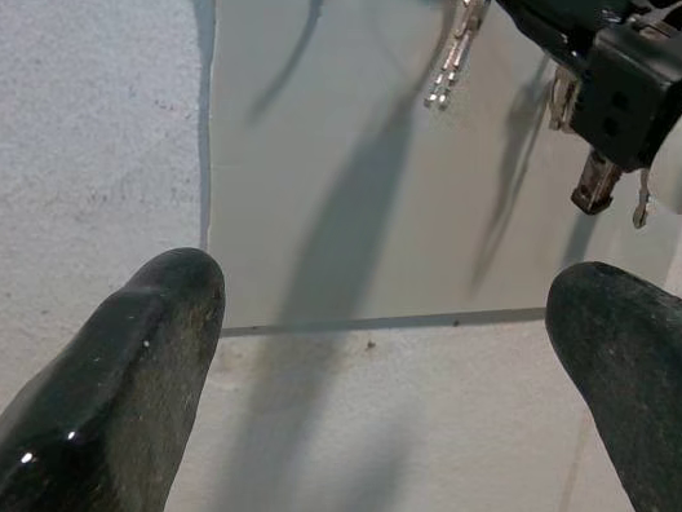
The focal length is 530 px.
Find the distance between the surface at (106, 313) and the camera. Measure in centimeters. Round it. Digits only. 7
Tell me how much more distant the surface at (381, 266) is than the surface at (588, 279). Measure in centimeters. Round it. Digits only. 19
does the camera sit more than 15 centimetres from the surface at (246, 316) yes
